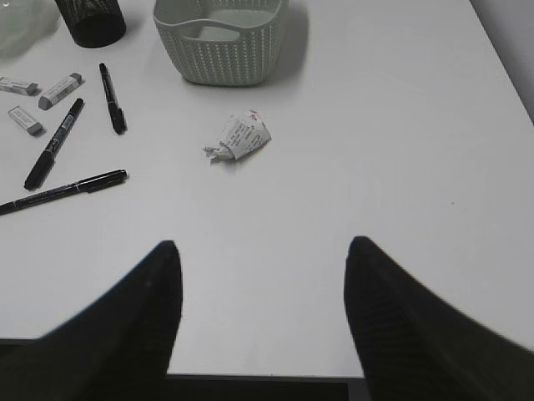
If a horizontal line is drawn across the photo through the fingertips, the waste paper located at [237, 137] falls above it.
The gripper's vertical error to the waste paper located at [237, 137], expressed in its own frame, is 5.8 centimetres down.
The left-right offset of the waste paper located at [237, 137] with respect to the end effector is 2.3 centimetres left.
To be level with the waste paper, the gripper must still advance 30.9 centimetres.
